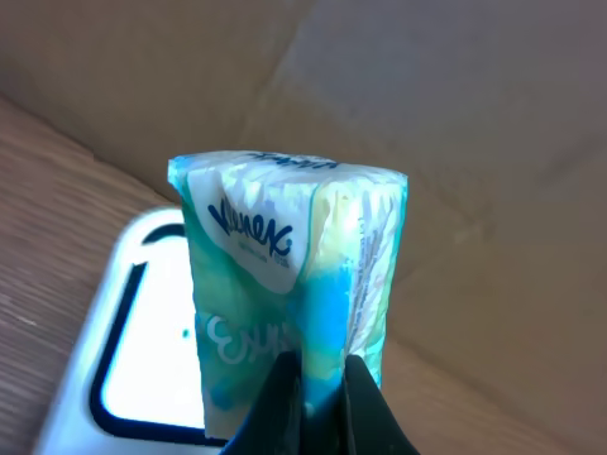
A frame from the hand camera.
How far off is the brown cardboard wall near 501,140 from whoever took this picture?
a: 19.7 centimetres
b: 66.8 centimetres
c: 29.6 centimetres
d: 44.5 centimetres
a
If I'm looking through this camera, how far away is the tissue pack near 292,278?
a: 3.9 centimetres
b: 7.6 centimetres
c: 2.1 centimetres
b
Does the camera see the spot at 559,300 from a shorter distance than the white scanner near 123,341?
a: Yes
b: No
b
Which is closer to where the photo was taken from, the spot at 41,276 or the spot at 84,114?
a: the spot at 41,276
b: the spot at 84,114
a
